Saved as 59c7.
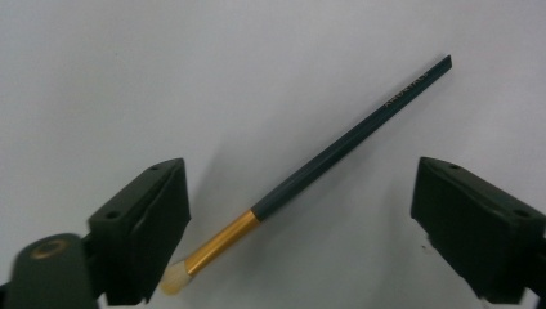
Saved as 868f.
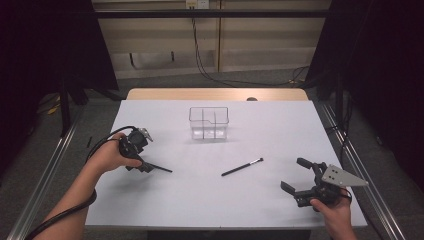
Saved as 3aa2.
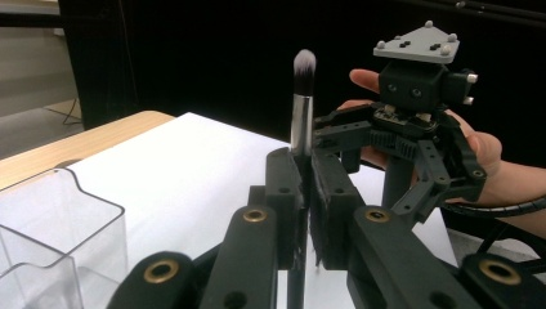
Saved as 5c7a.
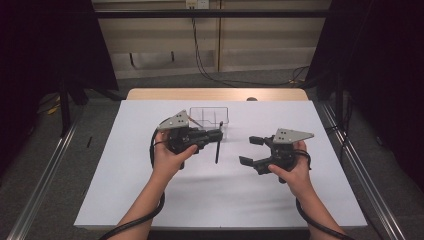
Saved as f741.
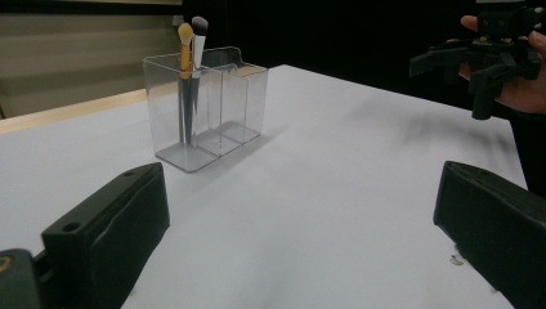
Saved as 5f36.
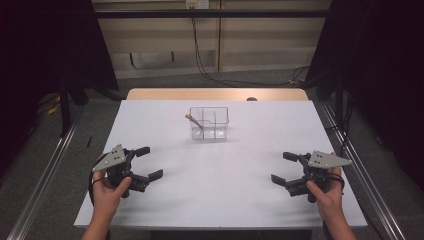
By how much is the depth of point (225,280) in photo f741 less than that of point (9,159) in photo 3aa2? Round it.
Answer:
0.20 m.
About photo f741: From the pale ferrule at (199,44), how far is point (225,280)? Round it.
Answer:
Roughly 0.17 m.
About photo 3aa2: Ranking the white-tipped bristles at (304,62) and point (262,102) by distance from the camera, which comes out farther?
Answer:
Point (262,102).
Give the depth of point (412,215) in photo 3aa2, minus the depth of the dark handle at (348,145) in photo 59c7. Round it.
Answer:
0.04 m.
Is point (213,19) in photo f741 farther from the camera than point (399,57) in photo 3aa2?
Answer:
Yes.
